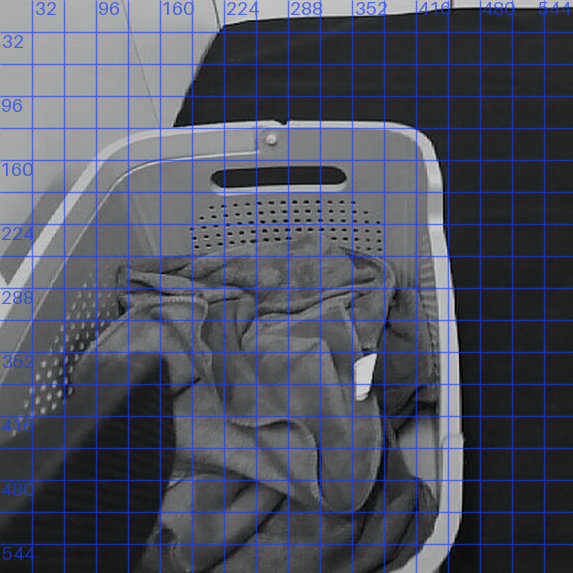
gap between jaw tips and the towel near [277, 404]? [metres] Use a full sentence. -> The gap between the jaw tips and the towel near [277, 404] is about 0.375 m.
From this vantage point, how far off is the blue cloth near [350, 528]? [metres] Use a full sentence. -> Relative to the camera, the blue cloth near [350, 528] sits at a depth of 0.437 m.
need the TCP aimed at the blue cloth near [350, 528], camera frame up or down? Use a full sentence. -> Per the wrist feed, pointing the jaws at the blue cloth near [350, 528] needs a move down.
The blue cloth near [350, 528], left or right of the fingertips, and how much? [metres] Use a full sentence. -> The side-to-side move that centers the gripper on the blue cloth near [350, 528] is 0.021 m to the left.
